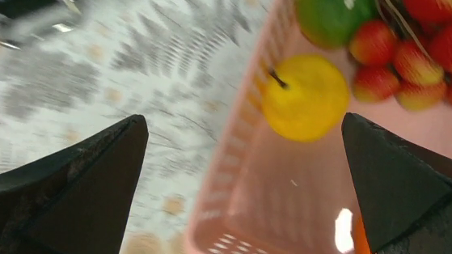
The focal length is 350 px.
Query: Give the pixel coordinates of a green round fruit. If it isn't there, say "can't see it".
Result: (x=332, y=7)
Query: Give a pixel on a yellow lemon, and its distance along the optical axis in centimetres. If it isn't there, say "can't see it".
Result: (x=306, y=96), 25.9 cm
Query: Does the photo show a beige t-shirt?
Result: No.
